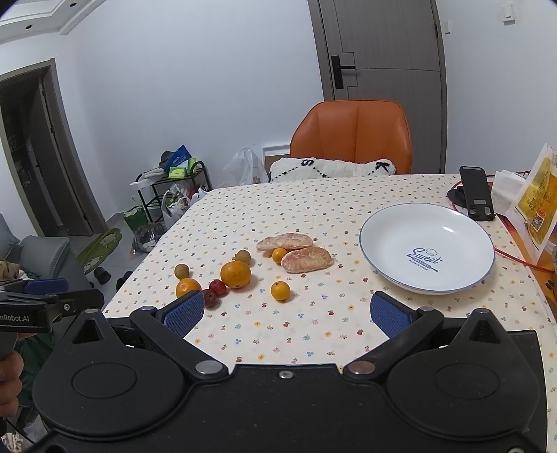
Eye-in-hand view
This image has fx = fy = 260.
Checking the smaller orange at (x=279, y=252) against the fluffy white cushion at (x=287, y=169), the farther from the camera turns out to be the fluffy white cushion.
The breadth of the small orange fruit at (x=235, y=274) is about 44 mm.
